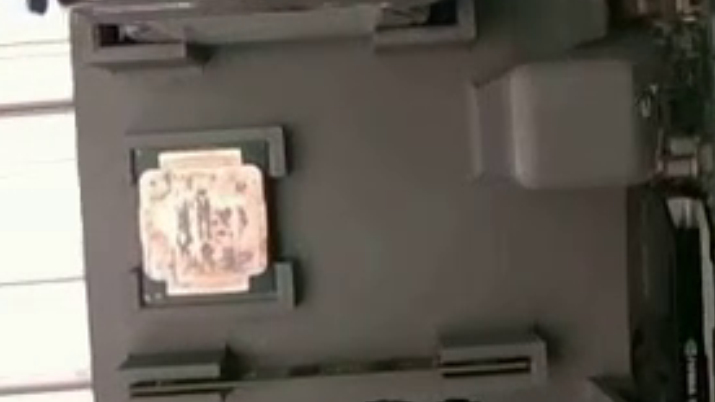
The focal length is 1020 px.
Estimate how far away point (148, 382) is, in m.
0.343
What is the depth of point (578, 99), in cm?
22.8
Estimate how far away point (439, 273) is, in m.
0.362
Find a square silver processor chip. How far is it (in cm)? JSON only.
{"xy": [200, 195], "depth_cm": 34.9}
